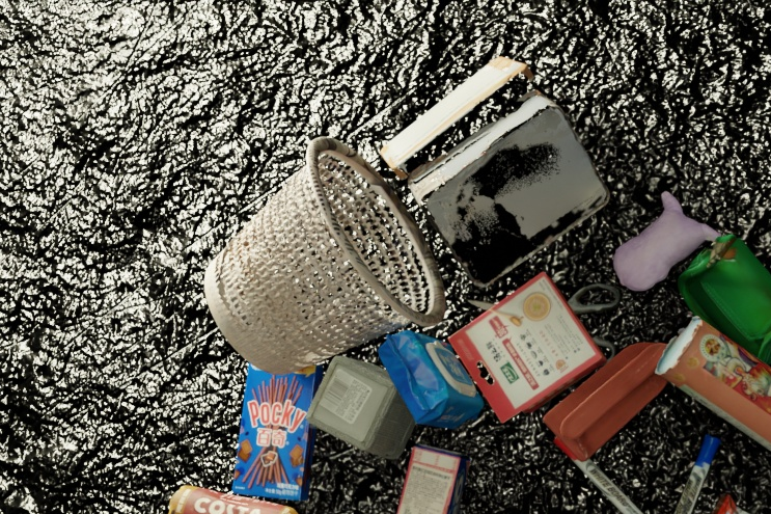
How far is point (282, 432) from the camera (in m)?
1.079
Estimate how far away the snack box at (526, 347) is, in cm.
102.1
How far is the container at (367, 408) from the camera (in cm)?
102.6
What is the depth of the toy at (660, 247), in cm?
101.5
